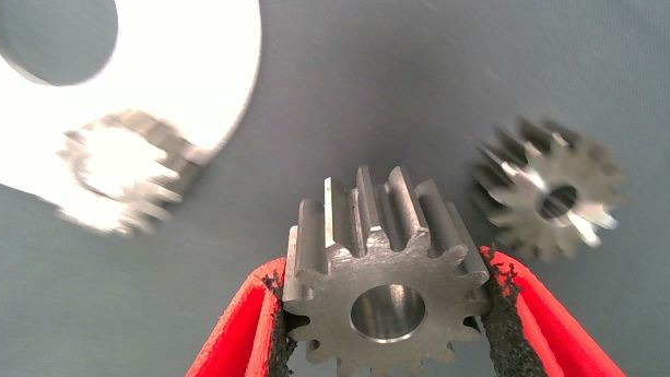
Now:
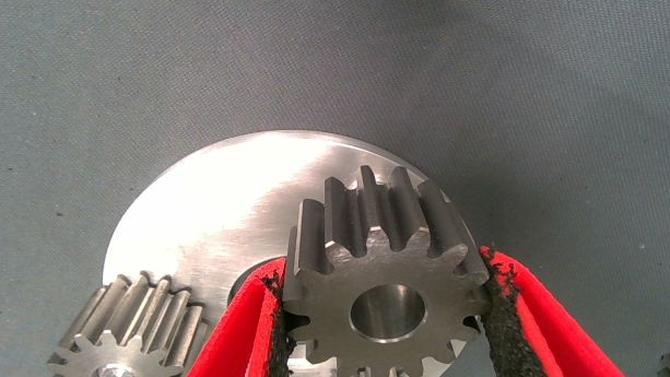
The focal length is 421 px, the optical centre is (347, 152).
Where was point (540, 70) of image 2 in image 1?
out of view
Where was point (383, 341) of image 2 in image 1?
moved
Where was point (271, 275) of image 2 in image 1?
on the gripper
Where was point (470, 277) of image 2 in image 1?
on the gripper
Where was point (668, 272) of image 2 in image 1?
[464, 53]
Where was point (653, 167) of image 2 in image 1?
out of view
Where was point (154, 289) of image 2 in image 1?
out of view
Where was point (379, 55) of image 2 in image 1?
out of view
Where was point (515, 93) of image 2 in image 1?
out of view
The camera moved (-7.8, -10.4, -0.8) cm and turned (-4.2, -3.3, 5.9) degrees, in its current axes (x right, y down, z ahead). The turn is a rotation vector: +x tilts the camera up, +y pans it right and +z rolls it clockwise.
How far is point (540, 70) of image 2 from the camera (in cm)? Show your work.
In image 1: out of view, so can't triangulate
Depth by eye: about 13.0 cm
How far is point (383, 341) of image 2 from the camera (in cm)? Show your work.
In image 1: it moved, so can't triangulate
Depth by eye: about 8.6 cm
